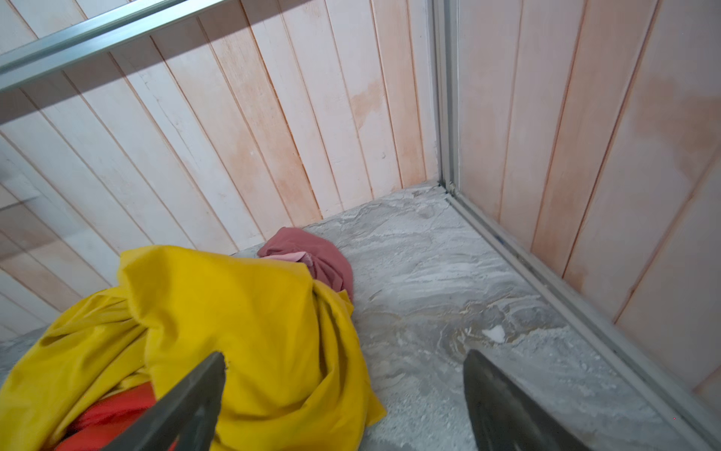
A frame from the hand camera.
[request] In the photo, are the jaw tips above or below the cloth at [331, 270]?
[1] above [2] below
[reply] [2] below
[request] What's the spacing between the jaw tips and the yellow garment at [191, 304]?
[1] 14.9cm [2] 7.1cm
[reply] [1] 14.9cm
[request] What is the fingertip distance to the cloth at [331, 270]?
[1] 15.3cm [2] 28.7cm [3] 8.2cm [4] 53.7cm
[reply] [2] 28.7cm
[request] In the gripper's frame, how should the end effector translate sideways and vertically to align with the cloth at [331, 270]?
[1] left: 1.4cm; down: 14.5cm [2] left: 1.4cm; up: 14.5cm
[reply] [1] left: 1.4cm; down: 14.5cm
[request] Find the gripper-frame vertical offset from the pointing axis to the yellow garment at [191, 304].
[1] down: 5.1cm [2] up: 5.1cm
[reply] [1] down: 5.1cm
